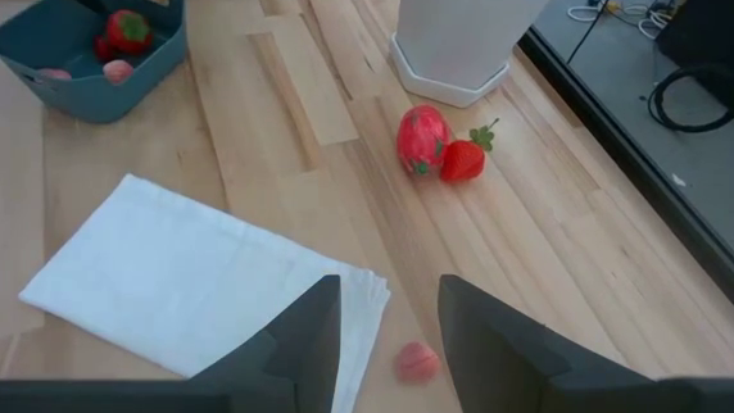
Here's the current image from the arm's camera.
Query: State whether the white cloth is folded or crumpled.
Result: Folded flat
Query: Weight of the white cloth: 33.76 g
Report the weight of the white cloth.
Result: 33.76 g
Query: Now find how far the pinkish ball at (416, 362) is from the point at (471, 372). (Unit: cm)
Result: 20.7 cm.
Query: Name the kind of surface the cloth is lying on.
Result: A light wooden tabletop
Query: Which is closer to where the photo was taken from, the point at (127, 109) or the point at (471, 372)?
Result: The point at (471, 372).
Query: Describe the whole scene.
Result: A dark gripper reaches over a wooden tabletop with a folded white cloth and a small pinkish ball near its fingers. Farther back, a strawberry and a reddish-pink toy fruit with green spots sit near the base of a white pot-like object. A dark teal container at the upper left holds more red and pink items, and cables lie on a grey surface beyond the table's edge.
